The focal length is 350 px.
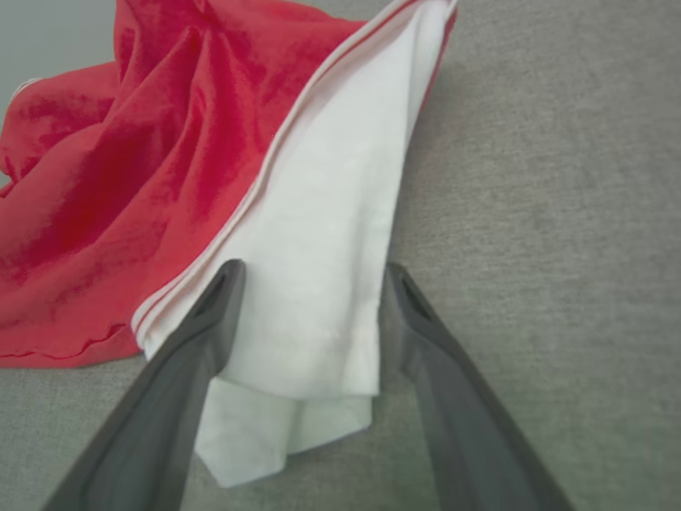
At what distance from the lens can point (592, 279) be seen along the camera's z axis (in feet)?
0.328

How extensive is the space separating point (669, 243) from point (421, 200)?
0.229ft

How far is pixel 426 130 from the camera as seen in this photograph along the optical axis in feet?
0.458

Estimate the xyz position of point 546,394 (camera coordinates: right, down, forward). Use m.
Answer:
(0.053, 0.036, 0.093)

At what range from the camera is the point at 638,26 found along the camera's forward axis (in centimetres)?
13.1

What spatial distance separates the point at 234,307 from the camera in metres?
0.091

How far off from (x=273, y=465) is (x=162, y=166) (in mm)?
113

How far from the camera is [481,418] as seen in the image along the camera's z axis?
0.064 meters

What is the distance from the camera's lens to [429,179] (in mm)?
130

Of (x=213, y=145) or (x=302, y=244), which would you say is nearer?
(x=302, y=244)

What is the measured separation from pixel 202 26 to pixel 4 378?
208 mm

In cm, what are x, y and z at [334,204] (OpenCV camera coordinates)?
(-0.2, -1.6, 10.7)

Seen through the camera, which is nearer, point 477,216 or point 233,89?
point 477,216

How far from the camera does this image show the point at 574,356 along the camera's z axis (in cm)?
9.4

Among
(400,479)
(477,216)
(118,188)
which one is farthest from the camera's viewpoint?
(118,188)

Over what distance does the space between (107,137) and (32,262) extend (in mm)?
91

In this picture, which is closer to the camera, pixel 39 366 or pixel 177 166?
pixel 177 166

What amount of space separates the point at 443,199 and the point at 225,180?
0.082m

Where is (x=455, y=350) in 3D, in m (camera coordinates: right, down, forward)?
(0.024, 0.020, 0.076)

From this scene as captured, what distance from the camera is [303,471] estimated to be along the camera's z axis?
0.343 ft

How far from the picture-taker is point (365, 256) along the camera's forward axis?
106 millimetres

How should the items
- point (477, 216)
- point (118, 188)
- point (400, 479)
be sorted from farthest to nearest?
point (118, 188) > point (477, 216) > point (400, 479)

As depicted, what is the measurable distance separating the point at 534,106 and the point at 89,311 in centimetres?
19.7
